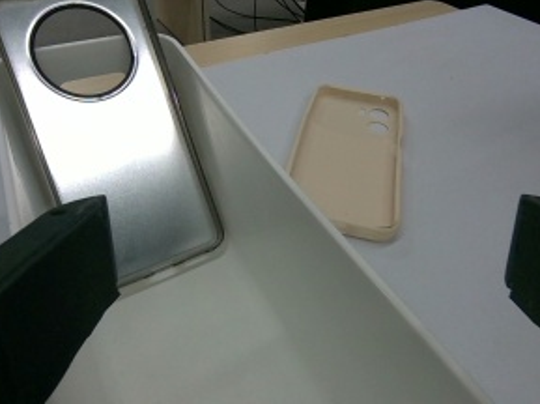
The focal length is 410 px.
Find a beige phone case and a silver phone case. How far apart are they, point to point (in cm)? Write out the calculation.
Beige phone case: at (346, 161), depth ≈ 31.9 cm
Silver phone case: at (111, 141), depth ≈ 22.5 cm
Gap in the image plane ≈ 14.7 cm
Depth gap = 31.9 - 22.5 = 9.4 cm
Total distance = √(gap in the image plane² + depth gap²) = √(14.7² + 9.4²) = 17.4 cm
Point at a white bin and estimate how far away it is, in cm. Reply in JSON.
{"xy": [273, 324], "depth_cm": 20.9}
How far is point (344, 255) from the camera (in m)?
0.134
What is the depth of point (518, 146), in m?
0.352
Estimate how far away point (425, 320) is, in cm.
22.2
